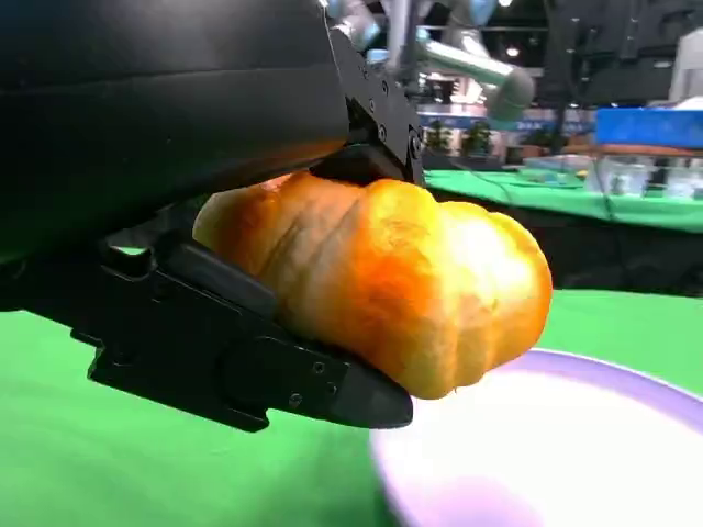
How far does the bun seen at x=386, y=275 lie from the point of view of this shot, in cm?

9.9 centimeters.

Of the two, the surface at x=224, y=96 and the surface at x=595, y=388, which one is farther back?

The surface at x=595, y=388.

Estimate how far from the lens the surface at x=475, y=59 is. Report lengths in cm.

149.7 centimeters.

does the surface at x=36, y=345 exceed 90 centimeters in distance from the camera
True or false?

False.

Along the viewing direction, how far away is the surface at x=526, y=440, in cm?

24.1 centimeters.

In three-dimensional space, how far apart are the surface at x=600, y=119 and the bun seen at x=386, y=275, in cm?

106.8 centimeters.

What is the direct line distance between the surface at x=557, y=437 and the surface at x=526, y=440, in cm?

1.9 centimeters.

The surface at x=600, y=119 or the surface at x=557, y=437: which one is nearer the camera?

The surface at x=557, y=437.

